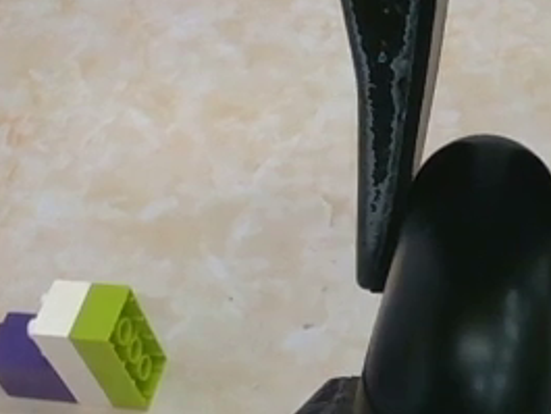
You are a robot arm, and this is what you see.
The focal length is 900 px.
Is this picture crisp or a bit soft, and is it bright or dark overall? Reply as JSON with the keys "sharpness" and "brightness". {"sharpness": "a bit soft", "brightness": "bright"}
Does the point at <504, 34> lie farther from the camera than the point at <156, 298>? Yes.
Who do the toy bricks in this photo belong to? Can't tell from the photo.
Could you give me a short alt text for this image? Colorful bricks near a black gripper
Give me the range from the camera to the point at <385, 385>. No need to be exact. Say it as you would aloud. Four inches.
